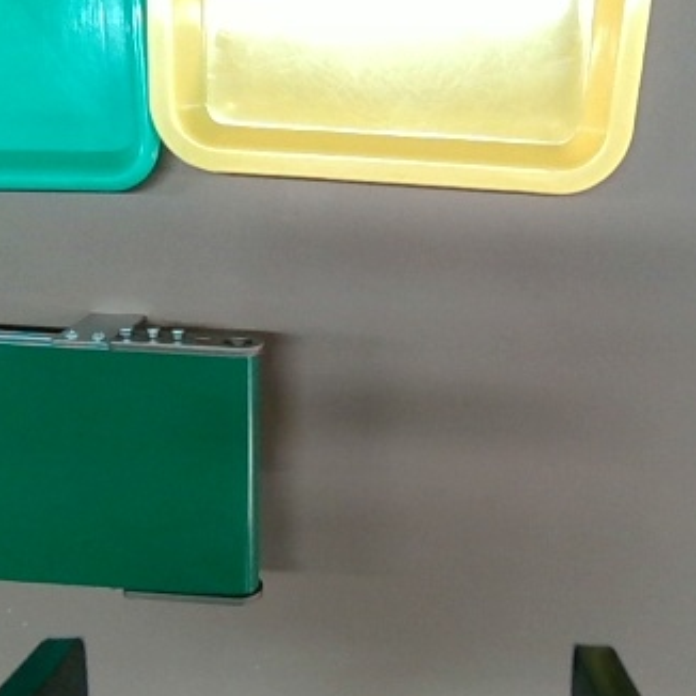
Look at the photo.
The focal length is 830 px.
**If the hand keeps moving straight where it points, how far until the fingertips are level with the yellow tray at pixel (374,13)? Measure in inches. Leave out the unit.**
12.7

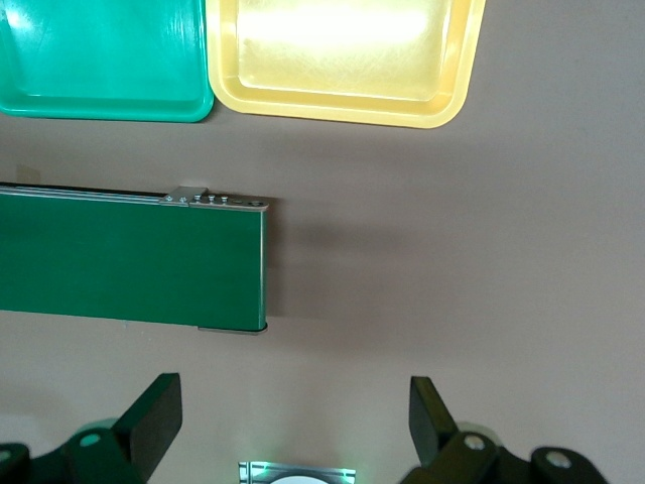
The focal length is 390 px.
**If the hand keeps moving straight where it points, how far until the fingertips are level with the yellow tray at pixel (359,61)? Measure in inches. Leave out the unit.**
10.8

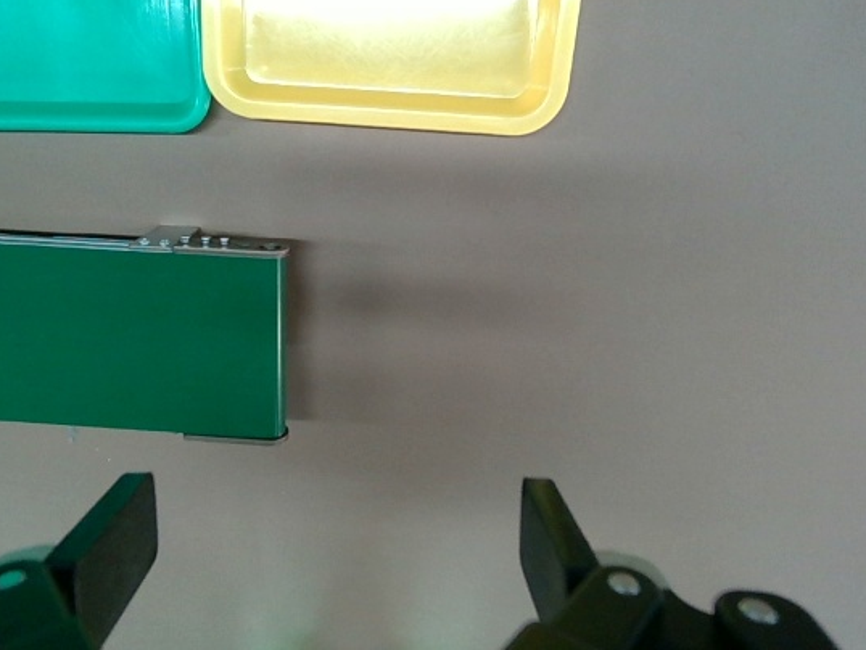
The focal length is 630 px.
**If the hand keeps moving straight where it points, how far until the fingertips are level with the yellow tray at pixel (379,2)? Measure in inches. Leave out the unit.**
12.7

